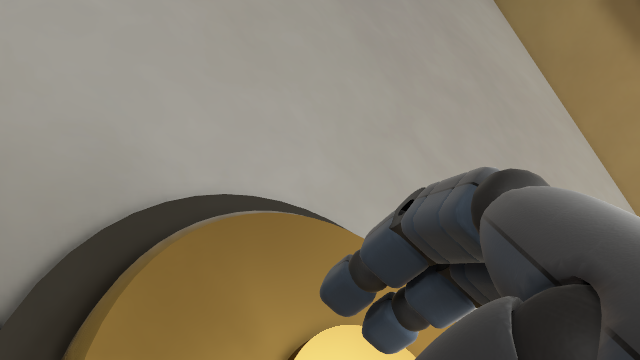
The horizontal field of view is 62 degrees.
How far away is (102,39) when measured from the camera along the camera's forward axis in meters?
0.343

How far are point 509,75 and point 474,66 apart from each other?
0.111 m

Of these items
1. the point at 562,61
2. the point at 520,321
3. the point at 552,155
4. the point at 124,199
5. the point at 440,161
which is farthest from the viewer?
the point at 562,61

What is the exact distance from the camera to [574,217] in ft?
0.271

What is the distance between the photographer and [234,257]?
0.257 metres

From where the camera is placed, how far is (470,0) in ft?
3.163

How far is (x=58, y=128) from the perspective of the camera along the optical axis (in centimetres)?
28.5

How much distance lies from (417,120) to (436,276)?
41.1 cm

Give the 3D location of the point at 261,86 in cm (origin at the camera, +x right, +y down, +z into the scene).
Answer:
(-4.6, -7.4, 41.9)

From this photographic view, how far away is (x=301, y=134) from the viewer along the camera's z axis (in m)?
0.414

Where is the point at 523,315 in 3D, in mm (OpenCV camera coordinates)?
(27, 18, 71)

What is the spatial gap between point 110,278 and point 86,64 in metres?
0.147

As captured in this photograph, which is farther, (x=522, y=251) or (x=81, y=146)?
(x=81, y=146)

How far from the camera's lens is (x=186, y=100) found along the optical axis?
358mm

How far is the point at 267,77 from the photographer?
0.431 metres

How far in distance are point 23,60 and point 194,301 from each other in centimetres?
17.7

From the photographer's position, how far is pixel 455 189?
0.128 meters

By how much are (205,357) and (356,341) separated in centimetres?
7.3

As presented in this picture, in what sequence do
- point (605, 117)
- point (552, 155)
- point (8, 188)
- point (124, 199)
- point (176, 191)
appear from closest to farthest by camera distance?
point (8, 188) → point (124, 199) → point (176, 191) → point (552, 155) → point (605, 117)

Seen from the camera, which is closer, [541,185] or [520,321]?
[520,321]

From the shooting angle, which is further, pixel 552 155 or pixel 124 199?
pixel 552 155

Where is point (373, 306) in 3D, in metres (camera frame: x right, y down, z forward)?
(0.018, 0.043, 0.179)

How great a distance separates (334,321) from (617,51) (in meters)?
1.403
